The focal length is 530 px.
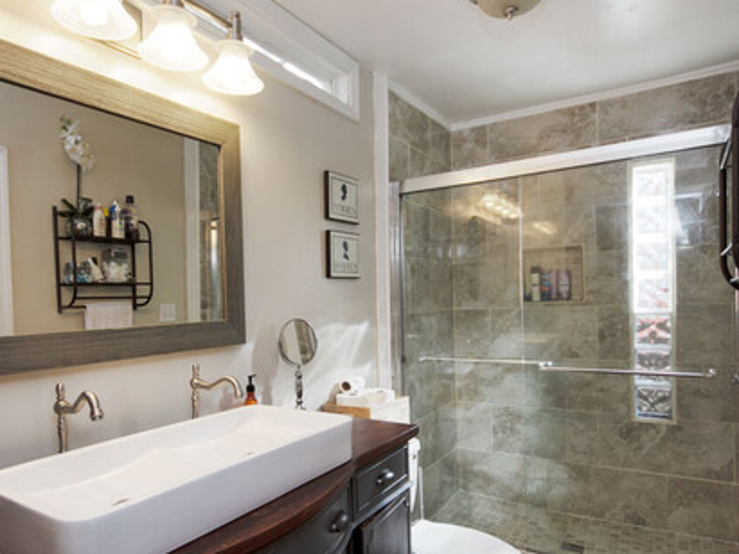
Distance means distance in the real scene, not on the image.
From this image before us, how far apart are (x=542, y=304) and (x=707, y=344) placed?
2.42ft

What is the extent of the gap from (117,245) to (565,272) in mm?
2195

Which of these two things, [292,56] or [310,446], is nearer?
[310,446]

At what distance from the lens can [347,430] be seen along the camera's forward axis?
135 centimetres

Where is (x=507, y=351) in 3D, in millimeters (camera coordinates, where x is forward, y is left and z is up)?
(2897, -742, -415)

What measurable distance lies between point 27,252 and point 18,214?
0.29 ft

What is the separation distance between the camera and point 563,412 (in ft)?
9.16

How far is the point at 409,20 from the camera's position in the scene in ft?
7.34

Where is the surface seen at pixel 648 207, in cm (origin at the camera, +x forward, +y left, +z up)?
(255, -127, 31)

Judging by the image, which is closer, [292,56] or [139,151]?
[139,151]

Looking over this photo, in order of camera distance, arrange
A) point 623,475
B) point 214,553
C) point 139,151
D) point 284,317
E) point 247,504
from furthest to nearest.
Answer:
point 623,475 > point 284,317 > point 139,151 > point 247,504 > point 214,553

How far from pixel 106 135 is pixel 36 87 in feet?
0.64

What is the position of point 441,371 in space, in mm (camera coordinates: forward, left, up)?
(2975, -397, -542)

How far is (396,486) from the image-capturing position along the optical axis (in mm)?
1624

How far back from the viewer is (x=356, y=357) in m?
2.43

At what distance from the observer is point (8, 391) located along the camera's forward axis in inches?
44.7

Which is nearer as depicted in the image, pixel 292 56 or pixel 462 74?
pixel 292 56

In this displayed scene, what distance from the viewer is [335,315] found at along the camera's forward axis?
229cm

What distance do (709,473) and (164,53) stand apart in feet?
9.38

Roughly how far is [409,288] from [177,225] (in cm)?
146

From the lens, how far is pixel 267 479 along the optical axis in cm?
107

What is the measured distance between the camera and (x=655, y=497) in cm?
264

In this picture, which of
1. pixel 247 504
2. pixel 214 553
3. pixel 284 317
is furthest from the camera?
pixel 284 317
